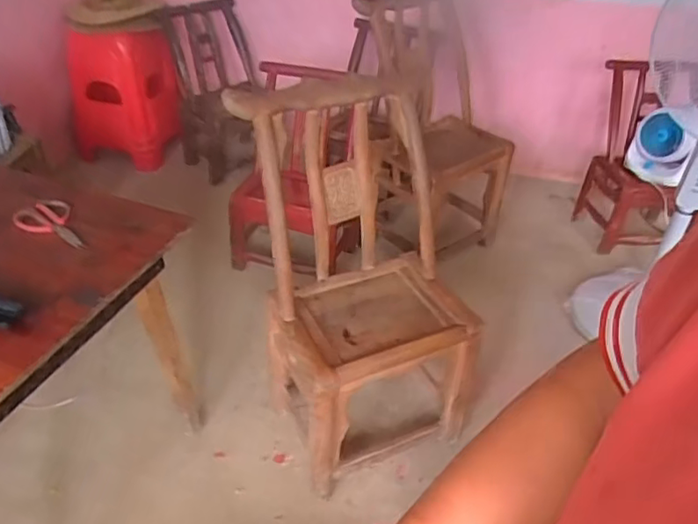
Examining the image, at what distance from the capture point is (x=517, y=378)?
186.0cm

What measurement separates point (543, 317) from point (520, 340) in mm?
138

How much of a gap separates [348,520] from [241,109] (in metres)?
0.967

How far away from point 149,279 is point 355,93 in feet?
1.882

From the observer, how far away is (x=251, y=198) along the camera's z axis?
1802 millimetres

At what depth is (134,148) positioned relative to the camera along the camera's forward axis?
2.405m

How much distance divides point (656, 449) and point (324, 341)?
1.049m

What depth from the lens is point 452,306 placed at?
136.5cm

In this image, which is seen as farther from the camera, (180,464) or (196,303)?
(196,303)

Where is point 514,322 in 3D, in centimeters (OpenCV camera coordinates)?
(57.0, 20.7, 203.2)

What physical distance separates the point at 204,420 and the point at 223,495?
8.03 inches

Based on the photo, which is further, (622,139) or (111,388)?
(622,139)

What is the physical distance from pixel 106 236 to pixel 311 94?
1.610 feet

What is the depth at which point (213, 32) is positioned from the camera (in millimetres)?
2236

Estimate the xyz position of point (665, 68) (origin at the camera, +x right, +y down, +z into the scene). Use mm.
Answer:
(1147, -702, 2138)

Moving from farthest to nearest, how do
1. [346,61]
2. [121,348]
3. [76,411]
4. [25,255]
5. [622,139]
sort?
[622,139] > [346,61] > [121,348] > [76,411] > [25,255]

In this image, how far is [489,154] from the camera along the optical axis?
194.2 cm

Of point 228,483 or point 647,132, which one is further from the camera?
point 647,132

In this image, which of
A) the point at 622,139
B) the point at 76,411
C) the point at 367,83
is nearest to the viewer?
the point at 367,83

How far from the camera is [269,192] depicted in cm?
118.5

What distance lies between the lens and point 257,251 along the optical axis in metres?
2.057

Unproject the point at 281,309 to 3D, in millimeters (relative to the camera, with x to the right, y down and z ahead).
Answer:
(-150, 105, 1316)

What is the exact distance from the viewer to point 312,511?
140.2 centimetres
